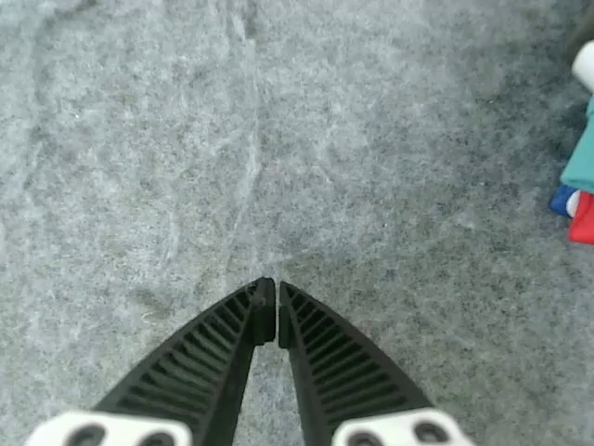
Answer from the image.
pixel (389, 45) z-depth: 14 centimetres
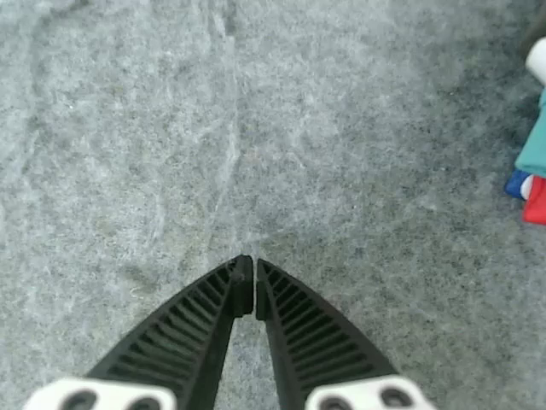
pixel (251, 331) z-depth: 14 centimetres
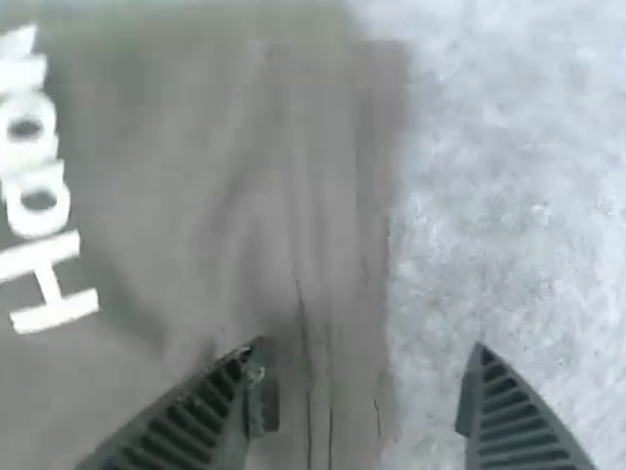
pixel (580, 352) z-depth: 23 centimetres
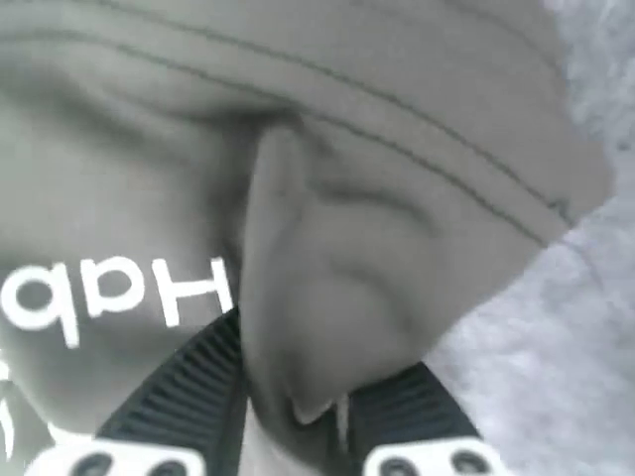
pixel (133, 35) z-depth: 10 centimetres
